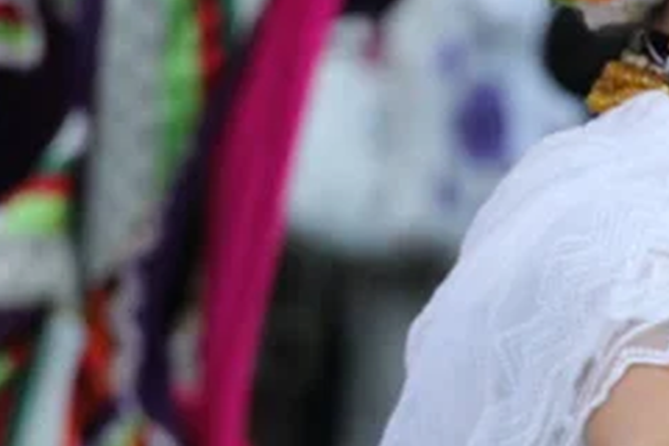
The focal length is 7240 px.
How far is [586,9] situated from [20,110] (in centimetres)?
434

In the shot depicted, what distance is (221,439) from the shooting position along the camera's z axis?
11868mm

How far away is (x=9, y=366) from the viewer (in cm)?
1162

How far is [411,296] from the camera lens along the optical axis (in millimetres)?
15371

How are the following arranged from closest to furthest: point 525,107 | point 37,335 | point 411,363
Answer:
1. point 411,363
2. point 37,335
3. point 525,107

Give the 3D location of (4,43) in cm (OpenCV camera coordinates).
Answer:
(-53, -29, 1157)

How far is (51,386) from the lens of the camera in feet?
38.0

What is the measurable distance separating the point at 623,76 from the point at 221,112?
13.8 ft

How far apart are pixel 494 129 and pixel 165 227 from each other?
3.23m

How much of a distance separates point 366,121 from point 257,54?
3404 mm

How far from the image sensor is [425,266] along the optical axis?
15.2 m

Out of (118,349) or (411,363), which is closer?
(411,363)

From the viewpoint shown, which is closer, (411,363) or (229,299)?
(411,363)

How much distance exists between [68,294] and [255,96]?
0.45 meters

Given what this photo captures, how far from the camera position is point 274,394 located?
16.4 meters

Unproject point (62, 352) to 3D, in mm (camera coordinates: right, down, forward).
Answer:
(-436, 208, 11610)

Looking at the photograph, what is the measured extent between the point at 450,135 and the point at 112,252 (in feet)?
11.2

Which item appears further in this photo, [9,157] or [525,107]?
[525,107]

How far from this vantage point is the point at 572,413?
6678 millimetres

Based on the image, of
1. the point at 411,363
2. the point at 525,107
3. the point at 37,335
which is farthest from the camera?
the point at 525,107

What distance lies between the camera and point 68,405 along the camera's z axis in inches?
456

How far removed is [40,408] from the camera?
456 inches

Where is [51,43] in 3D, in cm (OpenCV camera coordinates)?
(-46, -29, 1177)
